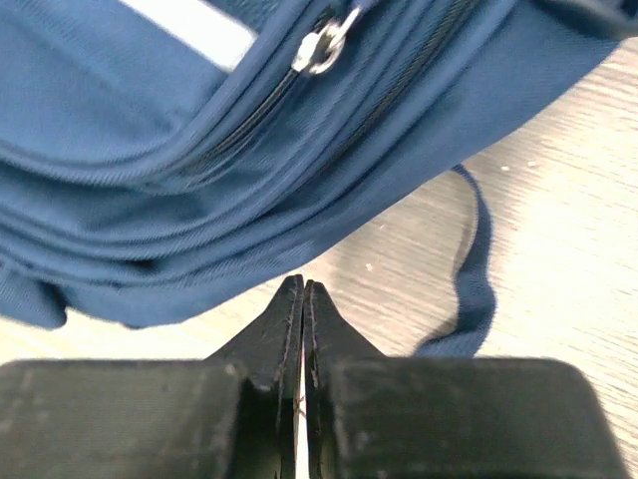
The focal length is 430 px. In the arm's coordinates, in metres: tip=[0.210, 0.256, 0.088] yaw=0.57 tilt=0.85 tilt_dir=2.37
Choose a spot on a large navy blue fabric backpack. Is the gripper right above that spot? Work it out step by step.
Large navy blue fabric backpack: pixel (152, 145)
Going straight down, the gripper lands at: (341, 264)
Offset right in the image ~ -0.024 m
Offset up in the image ~ 0.043 m
Image right, in the arm's axes = (cos(yaw), sin(yaw)) = (cos(0.57), sin(0.57)) = (0.842, 0.540)
Image up, in the arm's axes = (-sin(yaw), cos(yaw)) = (-0.540, 0.842)
Move = offset right * image right + offset up * image up = -0.024 * (0.842, 0.540) + 0.043 * (-0.540, 0.842) = (-0.043, 0.023) m
Target = tip + move = (0.210, 0.256) + (-0.043, 0.023) = (0.167, 0.279) m
Distance to move = sqrt((-0.043)**2 + 0.023**2) = 0.049 m
Lined up (within 0.02 m)? 0.049 >= 0.02, so no
